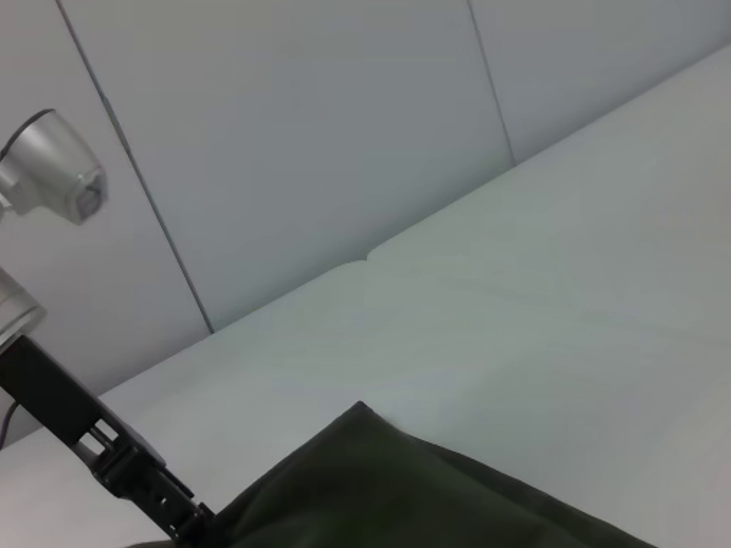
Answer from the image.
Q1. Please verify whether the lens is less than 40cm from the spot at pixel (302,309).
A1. No

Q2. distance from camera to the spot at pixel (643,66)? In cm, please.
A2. Approximately 102.9cm

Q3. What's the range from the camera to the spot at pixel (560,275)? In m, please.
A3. Approximately 0.649m

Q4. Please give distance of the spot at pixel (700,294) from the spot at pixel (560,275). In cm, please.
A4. Approximately 11.9cm

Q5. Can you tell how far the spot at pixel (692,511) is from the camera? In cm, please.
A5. Approximately 37.9cm

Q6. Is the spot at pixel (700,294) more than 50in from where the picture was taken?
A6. No

